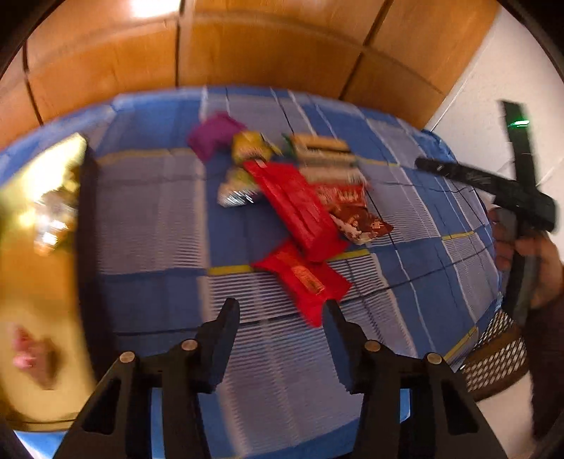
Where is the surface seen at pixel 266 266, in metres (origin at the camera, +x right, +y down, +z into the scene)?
(-0.011, 0.017, 0.184)

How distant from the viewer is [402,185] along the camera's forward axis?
1.060 feet

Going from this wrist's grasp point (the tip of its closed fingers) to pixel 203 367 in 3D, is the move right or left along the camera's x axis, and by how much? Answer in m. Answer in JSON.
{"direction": "left", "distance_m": 0.027}

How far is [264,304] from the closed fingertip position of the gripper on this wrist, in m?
0.049

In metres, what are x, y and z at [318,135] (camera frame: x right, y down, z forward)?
(0.063, -0.180, 0.317)

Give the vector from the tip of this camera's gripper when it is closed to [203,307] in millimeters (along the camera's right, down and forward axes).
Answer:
(-60, 14, 29)

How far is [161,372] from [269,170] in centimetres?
19.7

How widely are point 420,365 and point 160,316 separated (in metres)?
0.171

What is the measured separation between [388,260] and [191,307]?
0.700ft

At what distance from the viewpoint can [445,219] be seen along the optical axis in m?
0.324

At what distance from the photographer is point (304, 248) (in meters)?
0.195

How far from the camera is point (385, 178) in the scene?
31.6cm

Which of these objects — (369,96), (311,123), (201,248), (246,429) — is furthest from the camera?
(369,96)

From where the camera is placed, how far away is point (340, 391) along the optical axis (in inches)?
5.98

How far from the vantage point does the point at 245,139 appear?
23.0cm

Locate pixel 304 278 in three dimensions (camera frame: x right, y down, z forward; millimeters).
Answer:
(20, 27, 176)

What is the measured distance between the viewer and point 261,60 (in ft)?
1.040

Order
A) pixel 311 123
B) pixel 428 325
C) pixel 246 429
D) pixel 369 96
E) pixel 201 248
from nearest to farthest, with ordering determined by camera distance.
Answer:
pixel 246 429 → pixel 201 248 → pixel 428 325 → pixel 311 123 → pixel 369 96

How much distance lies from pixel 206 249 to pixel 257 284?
0.179ft

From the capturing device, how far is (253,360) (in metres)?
0.150

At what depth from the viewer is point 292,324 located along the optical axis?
172 millimetres

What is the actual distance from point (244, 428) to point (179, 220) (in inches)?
7.48

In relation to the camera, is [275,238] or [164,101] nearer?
[275,238]

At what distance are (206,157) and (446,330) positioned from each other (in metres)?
0.379

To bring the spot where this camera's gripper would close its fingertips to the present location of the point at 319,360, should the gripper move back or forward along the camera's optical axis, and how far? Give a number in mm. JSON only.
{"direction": "forward", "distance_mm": 31}

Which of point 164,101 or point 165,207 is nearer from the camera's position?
point 165,207

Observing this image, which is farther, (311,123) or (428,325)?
(311,123)
